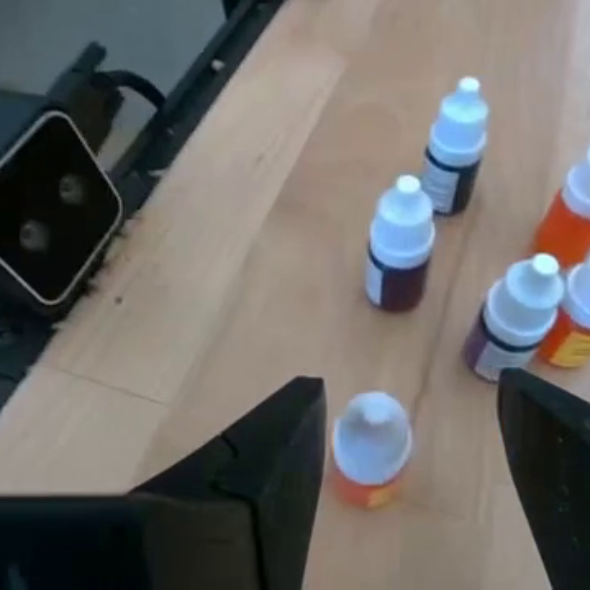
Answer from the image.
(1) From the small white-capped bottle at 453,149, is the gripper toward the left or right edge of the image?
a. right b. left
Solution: b
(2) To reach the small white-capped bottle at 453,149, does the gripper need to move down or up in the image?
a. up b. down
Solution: a
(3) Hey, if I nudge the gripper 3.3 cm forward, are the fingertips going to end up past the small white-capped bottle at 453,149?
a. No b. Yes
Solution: a
